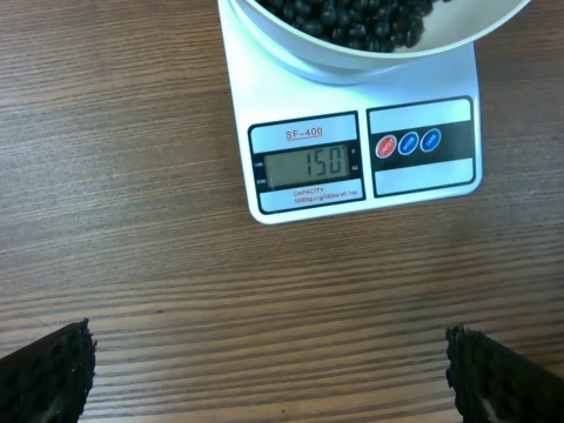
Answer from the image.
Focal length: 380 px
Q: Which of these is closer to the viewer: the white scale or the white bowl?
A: white bowl
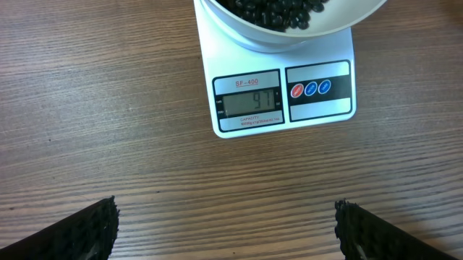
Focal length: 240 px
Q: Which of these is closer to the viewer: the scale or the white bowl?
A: white bowl
